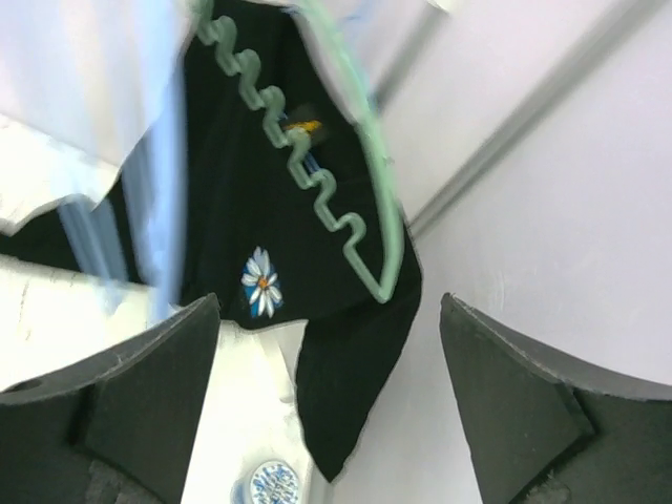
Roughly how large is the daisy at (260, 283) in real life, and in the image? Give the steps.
Actual size ≈ 7.9 cm
Opposite edges: (252, 255), (271, 316)
Size in the image = sqrt((271 - 252)^2 + (316 - 255)^2) = 64 px
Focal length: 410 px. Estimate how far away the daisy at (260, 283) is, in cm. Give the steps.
Distance from the camera = focal length * actual size / size in the image = 410 * 7.9 / 64 = 50.6 cm
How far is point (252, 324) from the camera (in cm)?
53.5
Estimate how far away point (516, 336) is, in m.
0.105
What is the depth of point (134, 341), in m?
0.103
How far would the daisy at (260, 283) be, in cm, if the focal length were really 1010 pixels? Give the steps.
Distance from the camera = focal length * actual size / size in the image = 1010 * 7.9 / 64 = 124.7 cm
